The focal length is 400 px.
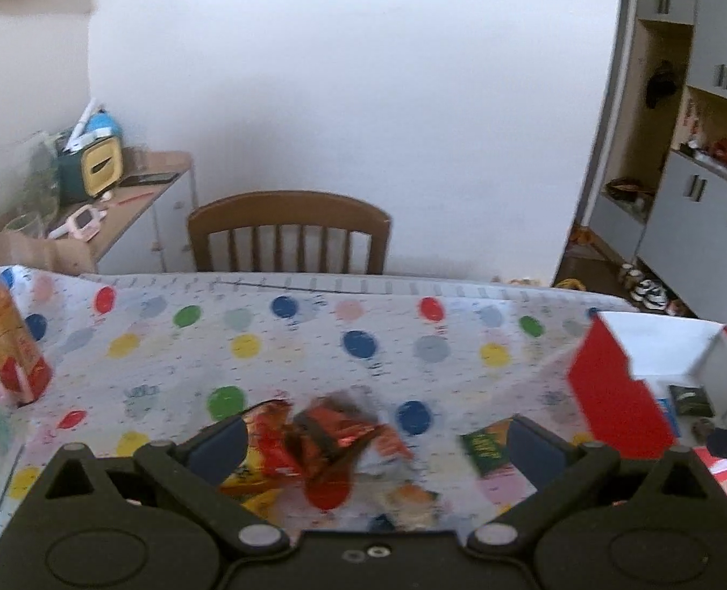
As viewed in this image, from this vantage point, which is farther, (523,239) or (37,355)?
(523,239)

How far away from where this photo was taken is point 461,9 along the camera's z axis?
0.898 metres

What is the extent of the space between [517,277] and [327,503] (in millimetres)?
1277

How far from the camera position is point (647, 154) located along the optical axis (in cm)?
236.2

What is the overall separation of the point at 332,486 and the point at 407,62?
3.502 feet

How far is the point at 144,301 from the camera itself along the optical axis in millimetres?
538

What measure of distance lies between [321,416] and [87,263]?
1.793 feet

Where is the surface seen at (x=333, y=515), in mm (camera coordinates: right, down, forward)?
(-28, 189, 308)

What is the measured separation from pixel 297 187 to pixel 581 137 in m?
0.934

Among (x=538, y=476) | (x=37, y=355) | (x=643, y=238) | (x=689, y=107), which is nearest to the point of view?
(x=538, y=476)

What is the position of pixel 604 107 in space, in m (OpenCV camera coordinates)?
(1.757, -1.444, 2.360)

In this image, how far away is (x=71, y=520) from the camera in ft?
0.161

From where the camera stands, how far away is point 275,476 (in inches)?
11.17

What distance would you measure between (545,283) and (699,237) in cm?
123.9

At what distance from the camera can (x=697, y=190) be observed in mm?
1639

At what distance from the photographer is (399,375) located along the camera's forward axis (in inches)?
18.07

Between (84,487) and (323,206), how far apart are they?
81.5 centimetres

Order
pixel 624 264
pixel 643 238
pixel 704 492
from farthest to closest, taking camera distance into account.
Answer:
pixel 624 264 → pixel 643 238 → pixel 704 492

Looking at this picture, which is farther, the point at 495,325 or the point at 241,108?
the point at 241,108

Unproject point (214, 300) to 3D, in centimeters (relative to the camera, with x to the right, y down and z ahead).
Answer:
(-21.6, 0.6, 55.4)

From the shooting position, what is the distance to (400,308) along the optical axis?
569 millimetres

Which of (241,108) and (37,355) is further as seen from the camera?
(241,108)

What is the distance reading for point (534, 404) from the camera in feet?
1.403
